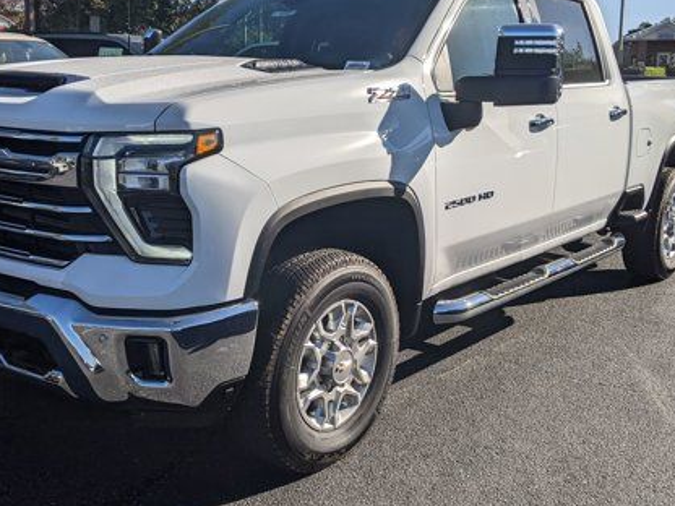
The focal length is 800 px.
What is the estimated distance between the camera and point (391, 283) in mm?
3445

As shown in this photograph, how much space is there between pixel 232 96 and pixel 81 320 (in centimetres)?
87

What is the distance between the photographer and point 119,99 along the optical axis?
249cm

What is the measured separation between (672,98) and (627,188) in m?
0.90

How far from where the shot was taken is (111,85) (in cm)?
264

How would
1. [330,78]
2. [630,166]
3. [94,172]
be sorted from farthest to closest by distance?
[630,166] > [330,78] > [94,172]

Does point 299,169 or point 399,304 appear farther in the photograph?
point 399,304

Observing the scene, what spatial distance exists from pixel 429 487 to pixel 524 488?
0.36 meters

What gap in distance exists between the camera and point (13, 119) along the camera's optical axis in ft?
8.36

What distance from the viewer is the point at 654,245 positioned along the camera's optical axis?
18.7ft

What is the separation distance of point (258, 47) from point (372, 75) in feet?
3.16

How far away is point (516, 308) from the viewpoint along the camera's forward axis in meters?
5.26

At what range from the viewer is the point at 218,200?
2.48 m

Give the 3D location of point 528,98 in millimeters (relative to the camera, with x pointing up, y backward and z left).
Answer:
(642, -3335, -786)

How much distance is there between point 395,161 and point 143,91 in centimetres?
102

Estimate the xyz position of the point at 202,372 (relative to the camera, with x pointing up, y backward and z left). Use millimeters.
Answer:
(-372, -2519, 424)

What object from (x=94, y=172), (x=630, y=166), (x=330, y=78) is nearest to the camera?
(x=94, y=172)

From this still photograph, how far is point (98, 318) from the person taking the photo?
8.03 feet

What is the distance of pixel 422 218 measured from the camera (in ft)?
10.8

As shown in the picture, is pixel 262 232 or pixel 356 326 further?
pixel 356 326

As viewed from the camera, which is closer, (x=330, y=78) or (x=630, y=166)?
(x=330, y=78)

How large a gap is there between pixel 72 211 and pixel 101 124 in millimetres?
294

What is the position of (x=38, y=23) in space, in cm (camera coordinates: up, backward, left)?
(679, -2308, 887)
